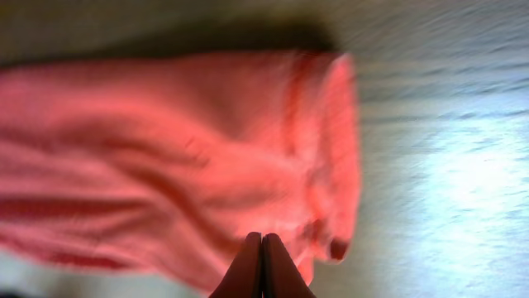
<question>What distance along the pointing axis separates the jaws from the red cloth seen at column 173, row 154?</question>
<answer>2.5 in</answer>
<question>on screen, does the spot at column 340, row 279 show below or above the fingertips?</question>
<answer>below</answer>
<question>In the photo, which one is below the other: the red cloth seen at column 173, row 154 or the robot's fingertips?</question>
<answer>the robot's fingertips</answer>
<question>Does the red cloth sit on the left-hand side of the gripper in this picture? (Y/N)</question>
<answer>Y</answer>
